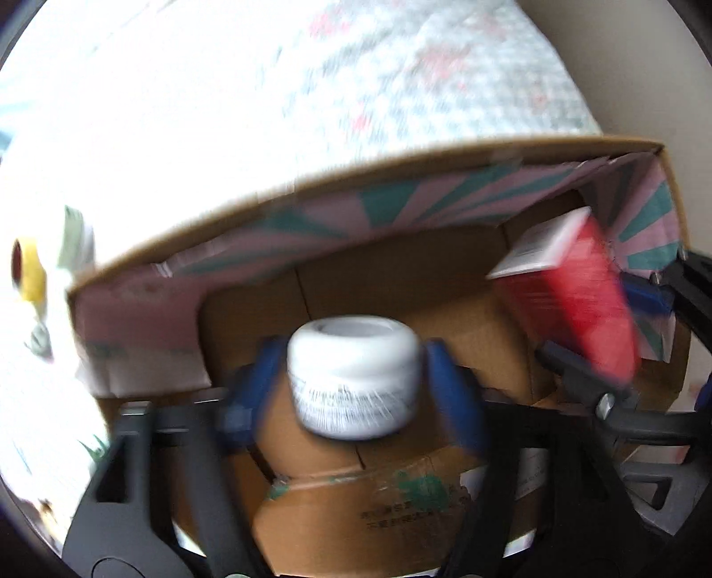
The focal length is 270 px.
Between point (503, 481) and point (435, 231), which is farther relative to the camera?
point (435, 231)

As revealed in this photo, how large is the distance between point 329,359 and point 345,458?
120 mm

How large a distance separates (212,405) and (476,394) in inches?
3.37

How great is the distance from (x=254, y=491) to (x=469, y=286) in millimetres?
191

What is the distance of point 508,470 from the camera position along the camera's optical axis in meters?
0.046

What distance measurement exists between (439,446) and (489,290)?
11.1 cm

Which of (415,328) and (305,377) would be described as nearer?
(305,377)

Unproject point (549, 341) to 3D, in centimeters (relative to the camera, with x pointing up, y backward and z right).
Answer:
(-3.1, -10.3, 9.3)

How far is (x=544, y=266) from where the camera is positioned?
84 mm

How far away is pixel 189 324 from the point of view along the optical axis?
135 millimetres

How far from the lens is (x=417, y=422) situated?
6.22 inches

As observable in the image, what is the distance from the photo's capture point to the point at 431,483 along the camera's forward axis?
0.117 meters

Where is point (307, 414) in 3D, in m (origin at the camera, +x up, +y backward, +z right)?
(-0.050, -0.089, -0.017)

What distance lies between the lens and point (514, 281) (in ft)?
0.344

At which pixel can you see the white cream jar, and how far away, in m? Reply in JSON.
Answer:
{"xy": [353, 378], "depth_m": 0.086}

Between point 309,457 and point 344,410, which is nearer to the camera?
point 344,410

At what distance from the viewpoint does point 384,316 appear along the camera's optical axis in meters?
0.160

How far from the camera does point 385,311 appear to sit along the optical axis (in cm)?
16.1
